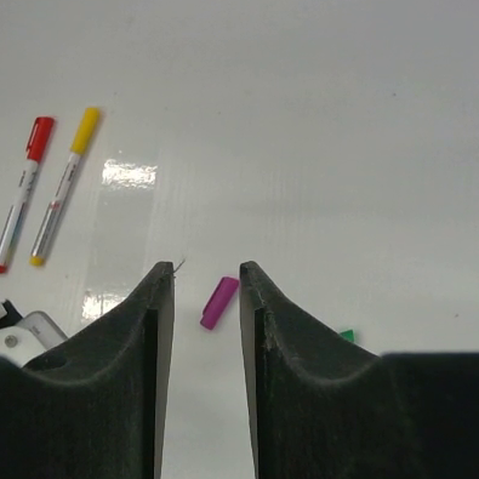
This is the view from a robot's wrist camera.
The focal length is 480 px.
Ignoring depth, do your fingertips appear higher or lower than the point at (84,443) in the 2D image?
In the 2D image, the fingertips appear higher than the point at (84,443).

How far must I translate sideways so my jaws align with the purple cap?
Just about 1.4 cm to the right.

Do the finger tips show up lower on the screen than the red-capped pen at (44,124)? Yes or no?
Yes.

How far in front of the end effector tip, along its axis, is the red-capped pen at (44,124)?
About 24.5 cm along the axis.

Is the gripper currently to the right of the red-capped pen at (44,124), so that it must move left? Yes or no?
yes

